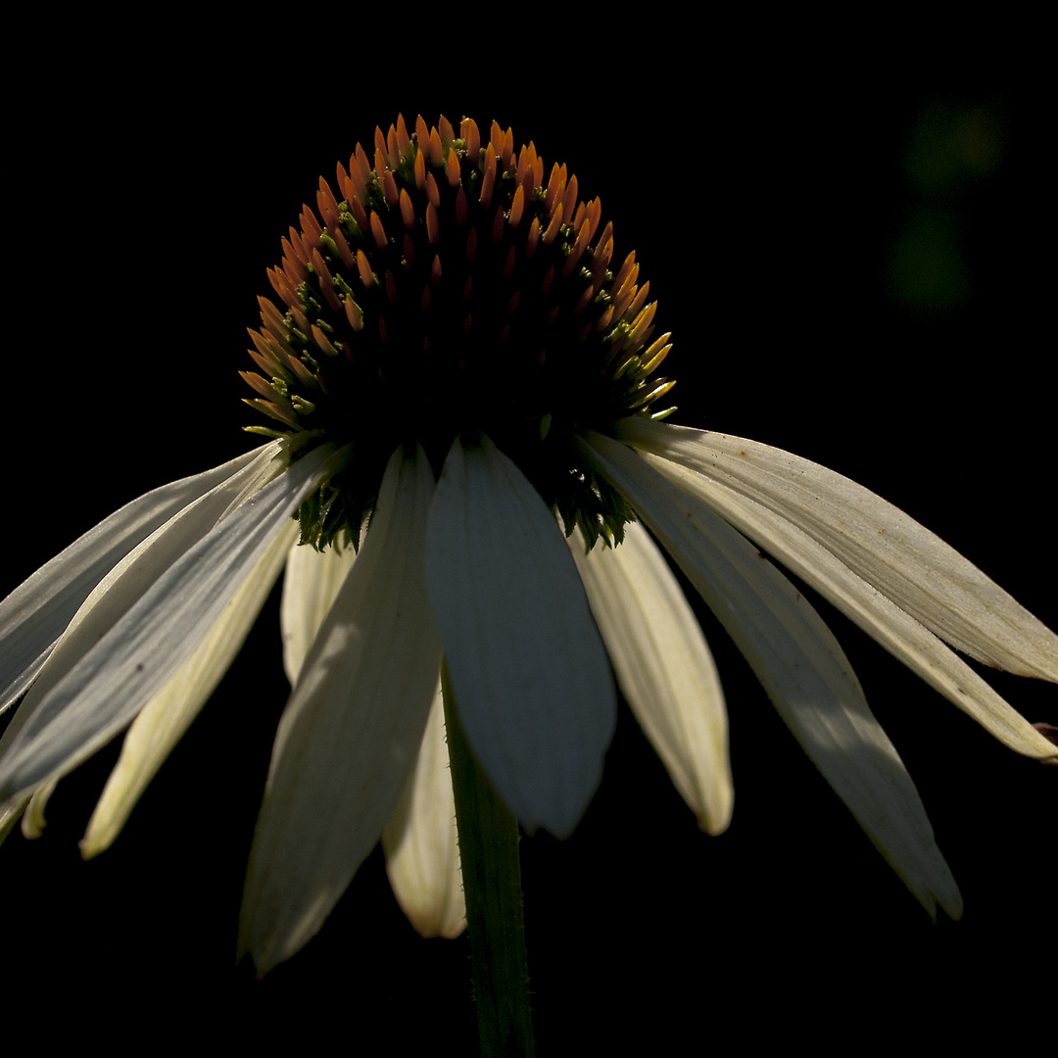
The distance separating the spot at (824, 597) and the white petal located at (349, 729) is roughly 4 cm.
The white petal located at (349, 729) is at a depth of 11 cm.
The spot at (966, 672) lies at roughly 12 cm from the camera.
In this image, the depth of the spot at (540, 733) is roughly 9 cm.
Comparing the spot at (824, 597) with the spot at (401, 190), the object at greater depth is the spot at (401, 190).
A string stretched from the spot at (540, 733) to the spot at (966, 672) would measure 4 cm.
